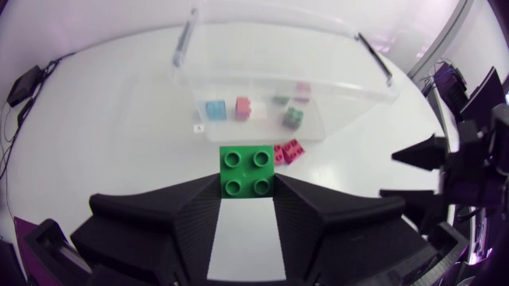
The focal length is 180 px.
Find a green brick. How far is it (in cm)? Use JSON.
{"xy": [246, 168], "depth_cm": 10.1}
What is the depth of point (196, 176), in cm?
26.7
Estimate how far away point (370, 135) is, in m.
0.36
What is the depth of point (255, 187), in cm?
9.7
